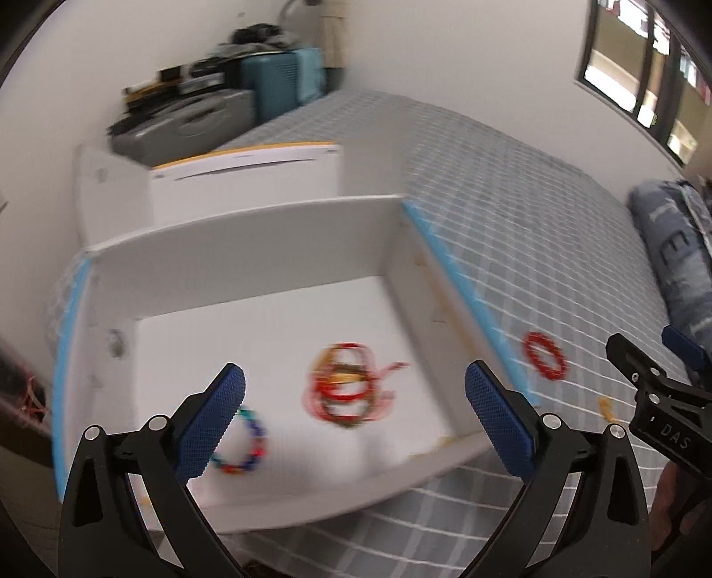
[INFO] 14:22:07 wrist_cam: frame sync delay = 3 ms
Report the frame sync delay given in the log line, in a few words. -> 3 ms
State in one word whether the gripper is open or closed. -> Open
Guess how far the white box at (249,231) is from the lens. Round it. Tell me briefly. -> Somewhere near 24 cm.
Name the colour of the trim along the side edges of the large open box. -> Light blue
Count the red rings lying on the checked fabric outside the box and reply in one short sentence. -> There is one red ring on the checked fabric.
